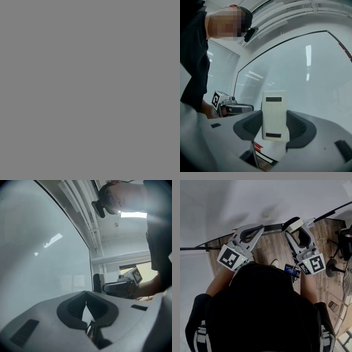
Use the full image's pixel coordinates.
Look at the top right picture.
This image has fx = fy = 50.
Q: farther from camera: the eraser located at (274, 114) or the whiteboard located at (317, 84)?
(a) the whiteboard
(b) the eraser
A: (a) the whiteboard
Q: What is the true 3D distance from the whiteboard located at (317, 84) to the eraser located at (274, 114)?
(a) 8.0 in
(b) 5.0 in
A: (a) 8.0 in
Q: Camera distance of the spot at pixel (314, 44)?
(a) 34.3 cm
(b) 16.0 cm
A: (b) 16.0 cm
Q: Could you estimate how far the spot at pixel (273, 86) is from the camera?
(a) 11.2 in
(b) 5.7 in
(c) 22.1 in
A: (a) 11.2 in
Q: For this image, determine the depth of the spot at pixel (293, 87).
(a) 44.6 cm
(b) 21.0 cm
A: (b) 21.0 cm
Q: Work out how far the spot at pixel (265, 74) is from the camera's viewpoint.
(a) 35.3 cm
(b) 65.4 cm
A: (a) 35.3 cm
